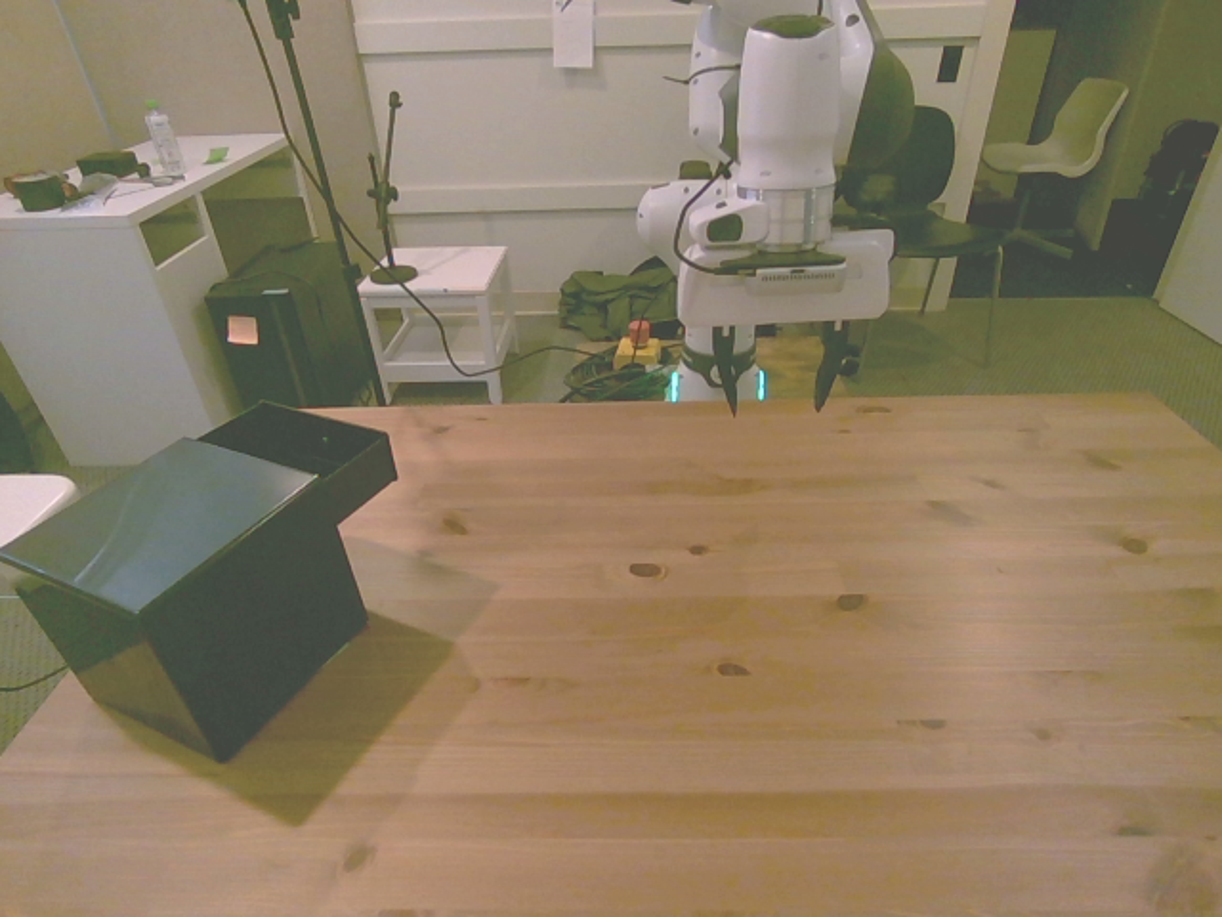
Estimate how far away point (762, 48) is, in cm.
59.4
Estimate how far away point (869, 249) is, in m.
0.671
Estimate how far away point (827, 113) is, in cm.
60.4
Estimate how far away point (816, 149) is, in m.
0.616
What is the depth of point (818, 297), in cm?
69.2
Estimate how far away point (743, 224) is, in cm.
64.7
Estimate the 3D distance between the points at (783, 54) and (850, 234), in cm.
16.9
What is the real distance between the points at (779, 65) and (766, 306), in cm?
20.1
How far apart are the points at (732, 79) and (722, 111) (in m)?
0.034
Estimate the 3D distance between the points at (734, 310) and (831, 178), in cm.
13.9
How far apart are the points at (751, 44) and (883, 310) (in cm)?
25.9
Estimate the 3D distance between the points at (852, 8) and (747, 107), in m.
0.226
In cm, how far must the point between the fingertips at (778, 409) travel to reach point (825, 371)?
6.2
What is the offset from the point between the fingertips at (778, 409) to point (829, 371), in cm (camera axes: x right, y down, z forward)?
4.4, -3.6, -3.2
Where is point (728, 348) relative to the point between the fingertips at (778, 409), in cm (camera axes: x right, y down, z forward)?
-5.7, -5.7, -4.1
